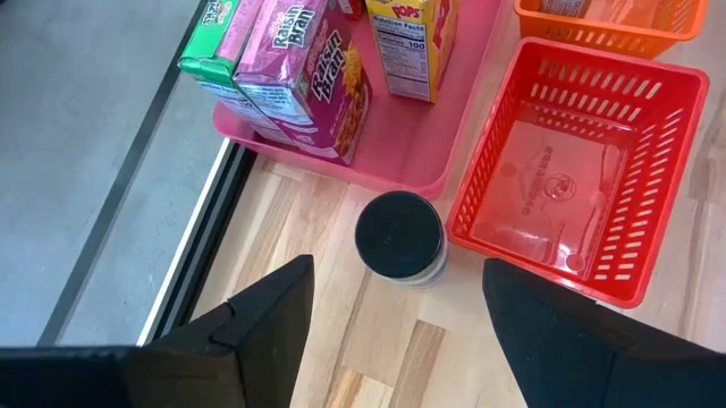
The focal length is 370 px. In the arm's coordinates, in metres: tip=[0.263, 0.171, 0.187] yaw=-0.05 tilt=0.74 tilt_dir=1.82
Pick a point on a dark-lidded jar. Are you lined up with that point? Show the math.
Dark-lidded jar: at (398, 236)
Spot straight below the gripper: (443, 312)
Error right in the image: about -0.012 m
Error up in the image: about 0.029 m
Image right, in the arm's axes = (cos(yaw), sin(yaw)) = (cos(-0.05), sin(-0.05)) = (0.999, -0.050)
Image up, in the arm's axes = (-sin(yaw), cos(yaw)) = (0.050, 0.999)
Move = error right * image right + error up * image up = -0.012 * (0.999, -0.050) + 0.029 * (0.050, 0.999) = (-0.011, 0.030) m
New position = tip + move = (0.263, 0.171) + (-0.011, 0.030) = (0.252, 0.201) m
Length of the move = sqrt((-0.011)^2 + 0.030^2) = 0.032 m
Lined up (within 0.02 m)? 0.032 >= 0.02, so no
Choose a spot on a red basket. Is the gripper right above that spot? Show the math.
Red basket: at (635, 170)
Spot straight below the gripper: (443, 312)
Error right in the image: about 0.140 m
Error up in the image: about 0.091 m
Image right, in the arm's axes = (cos(yaw), sin(yaw)) = (cos(-0.05), sin(-0.05)) = (0.999, -0.050)
Image up, in the arm's axes = (-sin(yaw), cos(yaw)) = (0.050, 0.999)
Move = error right * image right + error up * image up = 0.140 * (0.999, -0.050) + 0.091 * (0.050, 0.999) = (0.144, 0.084) m
New position = tip + move = (0.263, 0.171) + (0.144, 0.084) = (0.407, 0.255) m
Length of the move = sqrt(0.144^2 + 0.084^2) = 0.167 m
Lined up (within 0.02 m)? 0.167 >= 0.02, so no
